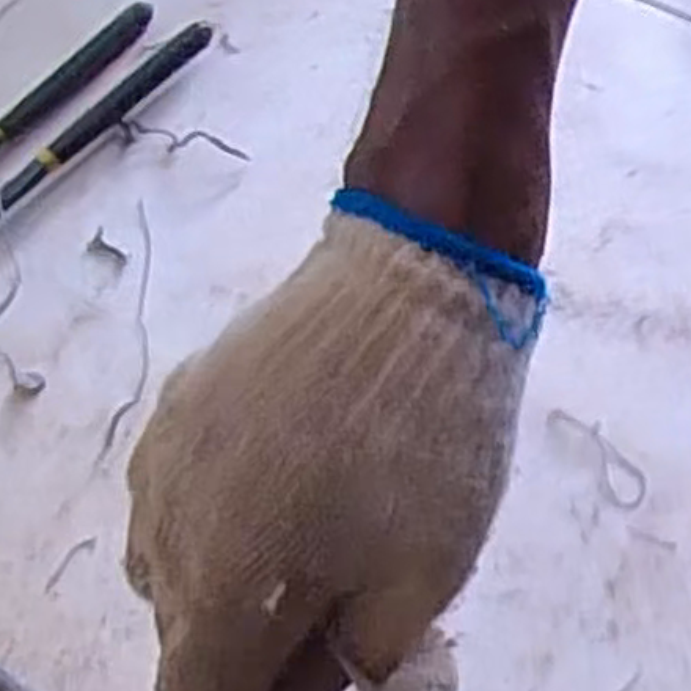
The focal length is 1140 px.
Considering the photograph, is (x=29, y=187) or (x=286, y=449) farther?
(x=29, y=187)

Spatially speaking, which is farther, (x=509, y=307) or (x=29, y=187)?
(x=29, y=187)

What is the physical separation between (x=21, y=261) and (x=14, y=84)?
10.8 centimetres

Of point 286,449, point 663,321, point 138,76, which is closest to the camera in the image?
point 286,449

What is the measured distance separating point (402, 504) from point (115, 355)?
25.7cm

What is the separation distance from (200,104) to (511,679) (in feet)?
1.019

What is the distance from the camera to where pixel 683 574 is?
46.4 cm

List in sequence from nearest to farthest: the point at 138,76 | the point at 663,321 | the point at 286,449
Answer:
the point at 286,449, the point at 663,321, the point at 138,76

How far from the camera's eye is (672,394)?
1.648 ft

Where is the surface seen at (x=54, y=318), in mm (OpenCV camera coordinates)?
(-130, -13, 513)

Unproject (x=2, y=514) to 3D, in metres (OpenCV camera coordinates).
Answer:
(-0.142, 0.069, 0.479)

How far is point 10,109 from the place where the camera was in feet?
1.844

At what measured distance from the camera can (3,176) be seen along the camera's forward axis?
0.529m

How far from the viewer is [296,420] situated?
0.914ft

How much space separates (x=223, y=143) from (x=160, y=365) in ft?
0.398

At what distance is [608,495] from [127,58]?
1.052ft

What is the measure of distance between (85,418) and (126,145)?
144mm

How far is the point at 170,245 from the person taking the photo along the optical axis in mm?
539

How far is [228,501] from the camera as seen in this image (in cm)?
28.0

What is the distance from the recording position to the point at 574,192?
0.550m

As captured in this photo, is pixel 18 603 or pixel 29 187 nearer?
pixel 18 603

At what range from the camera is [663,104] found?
57.6 centimetres

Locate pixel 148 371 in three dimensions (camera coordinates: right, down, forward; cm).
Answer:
(-8.7, 1.1, 50.7)
